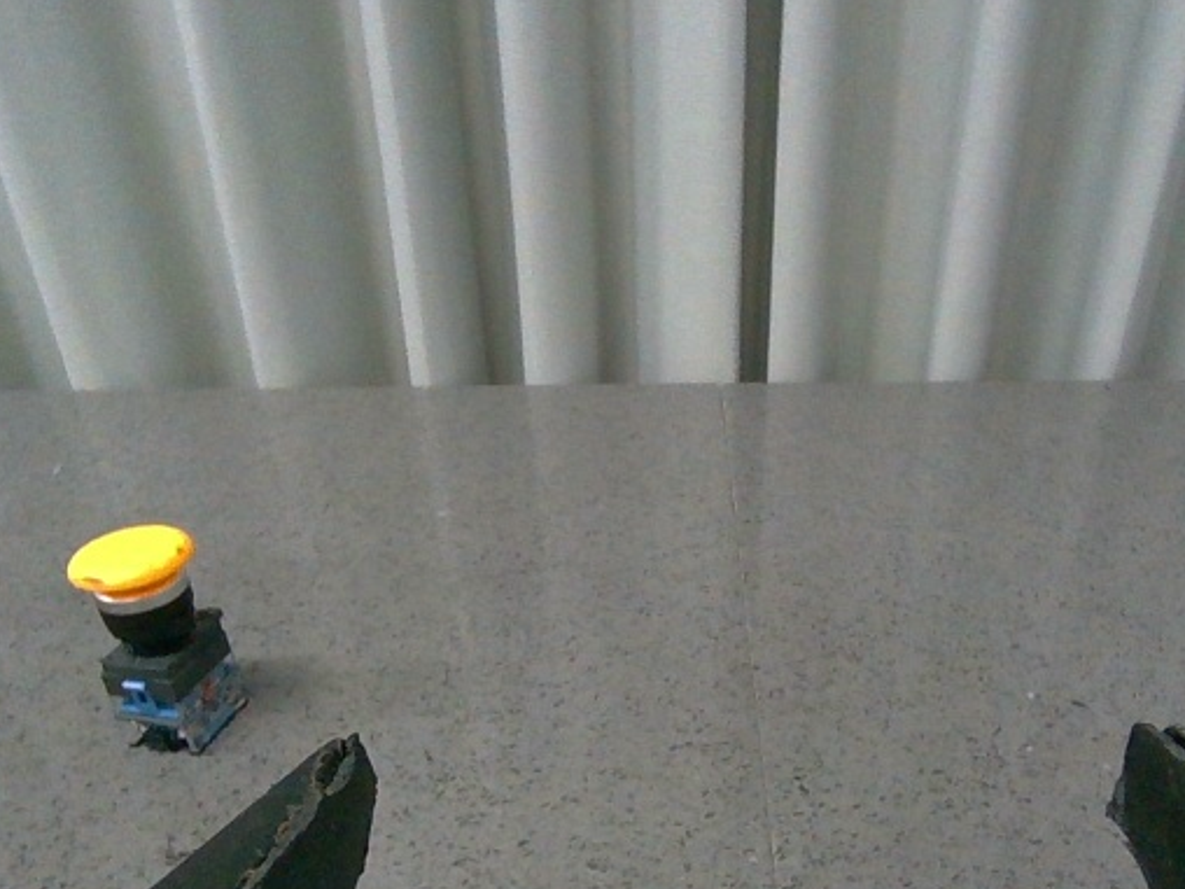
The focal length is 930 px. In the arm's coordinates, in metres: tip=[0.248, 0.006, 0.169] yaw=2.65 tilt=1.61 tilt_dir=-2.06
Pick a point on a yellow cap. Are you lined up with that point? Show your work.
Yellow cap: at (127, 563)
Spot straight below the gripper: below the picture
Offset right in the picture ≈ -0.185 m
Offset up in the picture ≈ 0.193 m
Picture right, in the arm's axes = (cos(yaw), sin(yaw)) = (cos(2.65), sin(2.65)) = (-0.882, 0.472)
Picture up, in the arm's axes = (-sin(yaw), cos(yaw)) = (-0.472, -0.882)
Move = offset right × picture right + offset up × picture up = -0.185 × (-0.882, 0.472) + 0.193 × (-0.472, -0.882) = (0.072, -0.258) m
Goal = tip + move = (0.248, 0.006) + (0.072, -0.258) = (0.320, -0.252) m
Distance to move = √(0.072² + (-0.258)²) = 0.268 m
Lined up (within 0.02 m)? 0.268 ≥ 0.02, so no
